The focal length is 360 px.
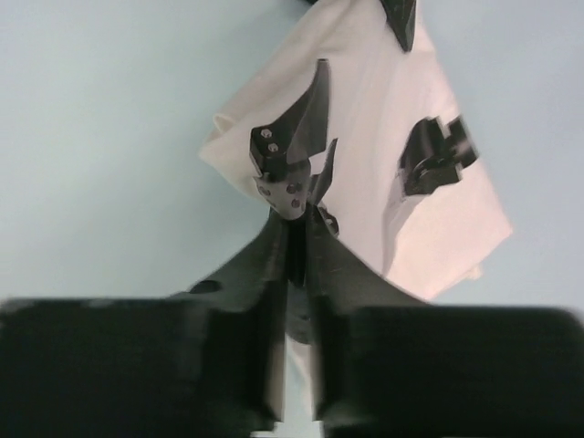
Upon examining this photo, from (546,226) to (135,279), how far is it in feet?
1.341

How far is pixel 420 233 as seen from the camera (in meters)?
0.293

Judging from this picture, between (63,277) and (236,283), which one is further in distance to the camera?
(63,277)

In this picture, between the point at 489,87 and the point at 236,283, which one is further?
the point at 489,87

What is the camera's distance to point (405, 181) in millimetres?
282

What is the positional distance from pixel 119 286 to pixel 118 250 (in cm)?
2.3

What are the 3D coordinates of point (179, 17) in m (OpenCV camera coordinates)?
(-0.080, -0.136, 0.249)

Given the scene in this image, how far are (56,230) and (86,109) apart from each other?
7.9 cm

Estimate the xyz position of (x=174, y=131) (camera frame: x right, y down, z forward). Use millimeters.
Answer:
(-83, -57, 247)

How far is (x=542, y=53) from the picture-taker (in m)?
0.366

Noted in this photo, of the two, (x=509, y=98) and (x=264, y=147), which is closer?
(x=264, y=147)

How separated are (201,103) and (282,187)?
0.149 metres

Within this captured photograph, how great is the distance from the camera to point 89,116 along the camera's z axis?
22.9 cm

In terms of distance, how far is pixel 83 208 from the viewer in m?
0.227

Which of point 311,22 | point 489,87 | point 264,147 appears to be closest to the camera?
point 264,147

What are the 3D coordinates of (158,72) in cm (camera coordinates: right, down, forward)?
(-9.4, -9.7, 24.5)

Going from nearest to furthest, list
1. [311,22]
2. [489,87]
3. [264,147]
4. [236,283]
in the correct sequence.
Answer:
[236,283], [264,147], [311,22], [489,87]

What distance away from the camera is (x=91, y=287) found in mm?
227

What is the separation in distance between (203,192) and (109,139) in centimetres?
6.8

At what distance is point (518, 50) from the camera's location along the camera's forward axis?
0.365 metres

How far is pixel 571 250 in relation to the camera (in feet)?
1.312

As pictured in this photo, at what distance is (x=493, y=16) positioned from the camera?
349mm

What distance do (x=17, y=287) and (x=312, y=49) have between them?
0.230 m
